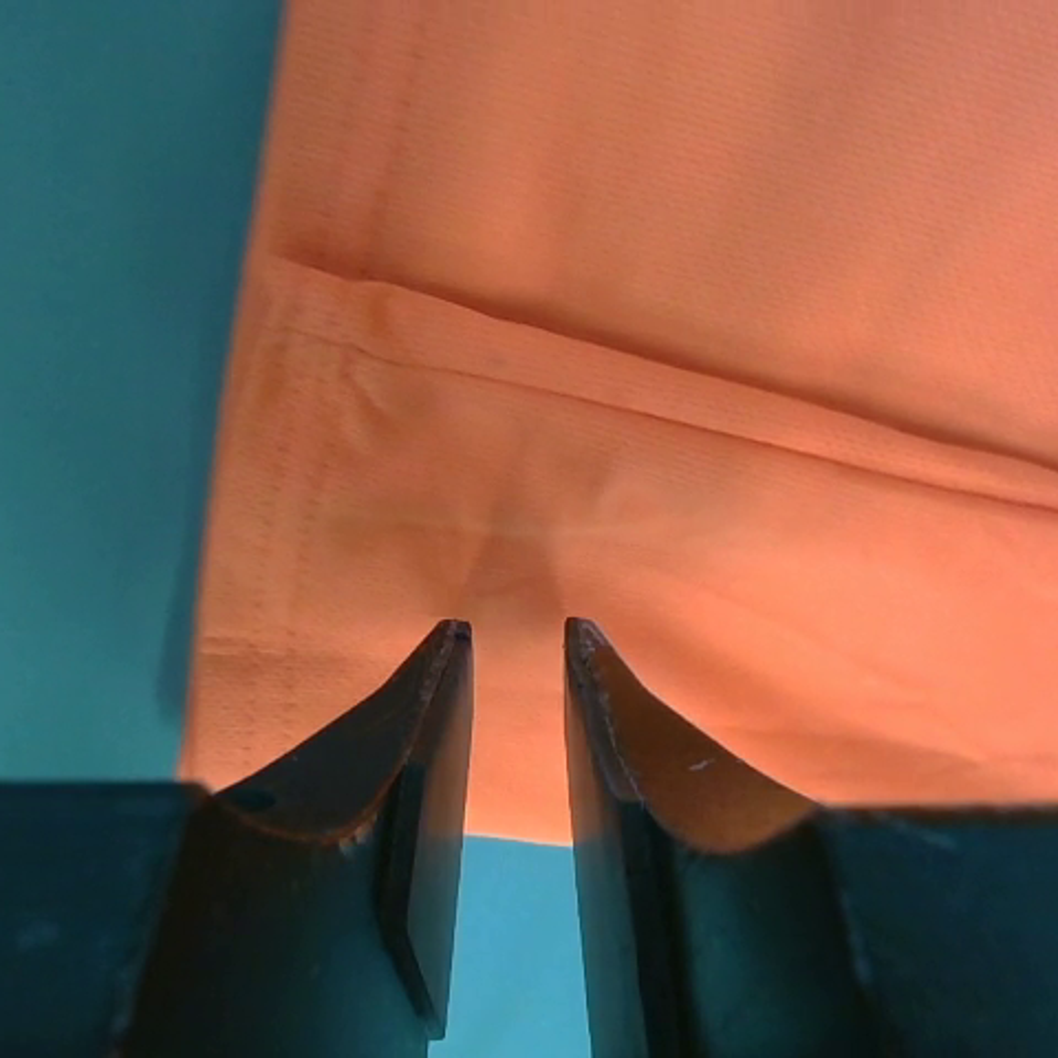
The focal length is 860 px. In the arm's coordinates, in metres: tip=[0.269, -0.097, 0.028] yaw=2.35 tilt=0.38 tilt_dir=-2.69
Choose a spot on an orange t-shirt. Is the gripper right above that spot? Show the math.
Orange t-shirt: at (785, 287)
Going straight down, the gripper lands at: (507, 603)
Error right in the image ≈ 0.044 m
Error up in the image ≈ 0.056 m
Image right, in the arm's axes = (cos(yaw), sin(yaw)) = (cos(2.35), sin(2.35)) = (-0.703, 0.711)
Image up, in the arm's axes = (-sin(yaw), cos(yaw)) = (-0.711, -0.703)
Move = error right * image right + error up * image up = 0.044 * (-0.703, 0.711) + 0.056 * (-0.711, -0.703) = (-0.071, -0.008) m
Goal = tip + move = (0.269, -0.097) + (-0.071, -0.008) = (0.198, -0.105) m
Distance to move = sqrt((-0.071)^2 + (-0.008)^2) = 0.071 m
Lined up (within 0.02 m)? 0.071 >= 0.02, so no
